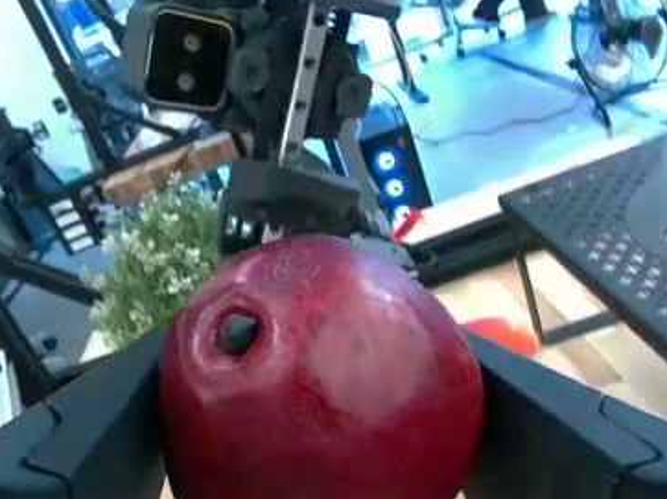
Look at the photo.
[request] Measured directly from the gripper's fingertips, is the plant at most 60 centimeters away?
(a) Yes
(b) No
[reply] a
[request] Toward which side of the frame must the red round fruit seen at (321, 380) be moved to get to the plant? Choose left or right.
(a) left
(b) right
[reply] a
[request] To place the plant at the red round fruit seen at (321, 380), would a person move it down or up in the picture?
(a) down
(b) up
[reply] a
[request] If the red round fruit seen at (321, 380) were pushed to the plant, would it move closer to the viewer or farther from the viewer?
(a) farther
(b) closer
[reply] a
